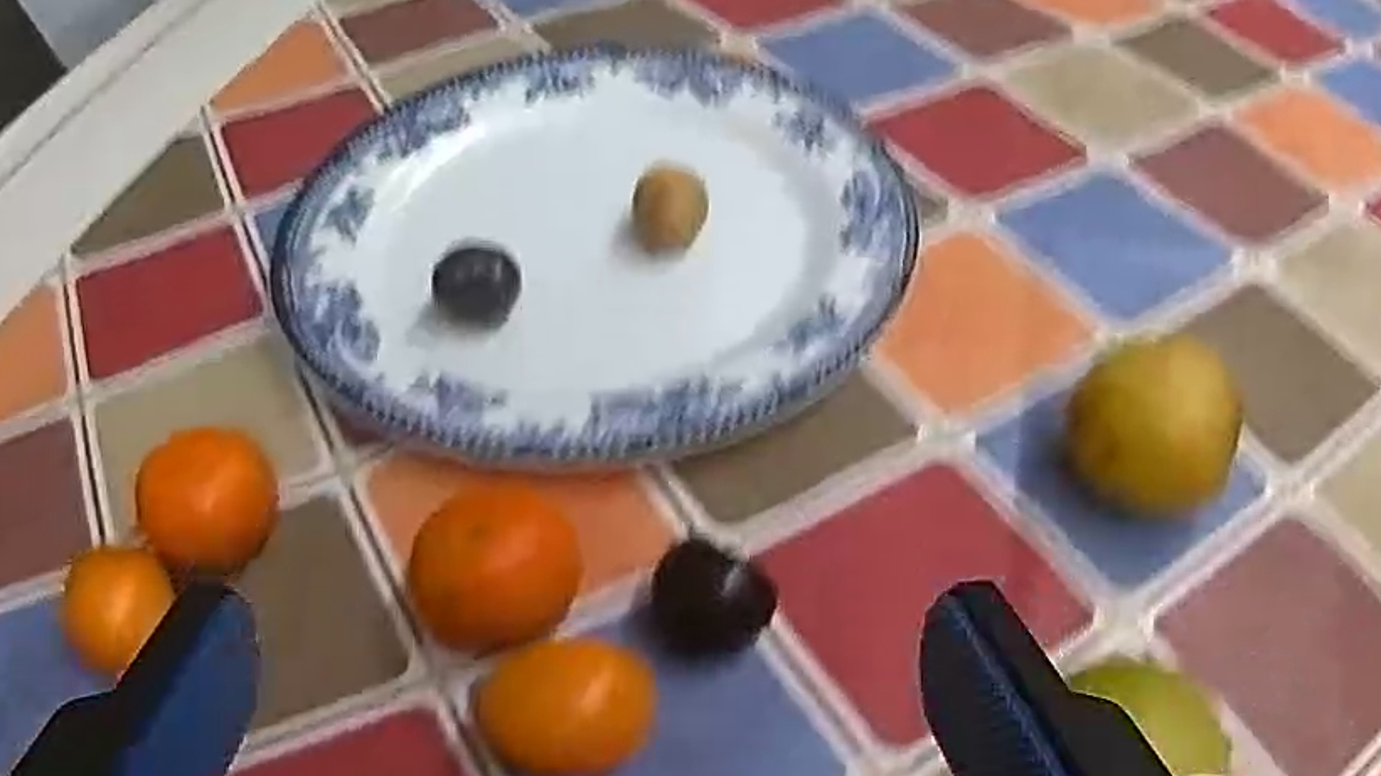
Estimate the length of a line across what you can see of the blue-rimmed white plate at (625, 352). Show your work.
True size ≈ 21.4 cm
Opposite edges: (273, 257), (913, 257)
Size in the image = 913 - 273 = 640 px
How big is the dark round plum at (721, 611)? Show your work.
True size ≈ 2.8 cm
Opposite edges: (654, 573), (759, 633)
Size in the image = √((759 - 654)² + (633 - 573)²) = 121 px
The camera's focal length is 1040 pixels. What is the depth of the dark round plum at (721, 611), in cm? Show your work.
Distance = focal length × true size / size in the image = 1040 × 2.8 / 121 = 24.1 cm
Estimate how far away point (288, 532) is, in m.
0.279
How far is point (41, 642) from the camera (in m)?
0.254
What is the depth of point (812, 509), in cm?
26.9
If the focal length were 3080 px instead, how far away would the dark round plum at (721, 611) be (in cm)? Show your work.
Distance = focal length × true size / size in the image = 3080 × 2.8 / 121 = 71.3 cm
